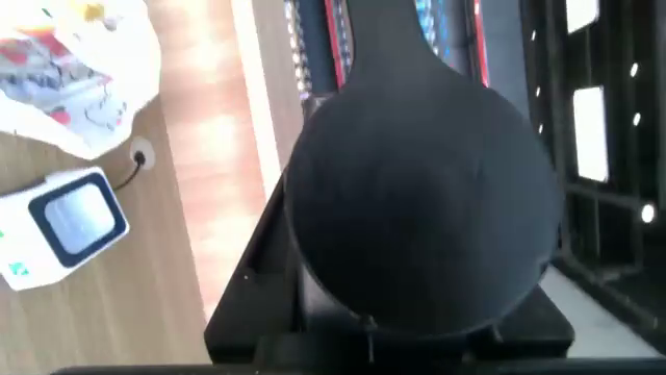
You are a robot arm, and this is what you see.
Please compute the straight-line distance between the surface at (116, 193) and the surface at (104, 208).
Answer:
0.031 m.
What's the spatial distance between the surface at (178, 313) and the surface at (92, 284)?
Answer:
0.170 m.
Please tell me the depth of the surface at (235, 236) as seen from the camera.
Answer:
0.523 m.
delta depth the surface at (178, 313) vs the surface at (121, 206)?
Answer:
0.088 m.
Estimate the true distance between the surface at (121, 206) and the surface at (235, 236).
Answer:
0.160 m.
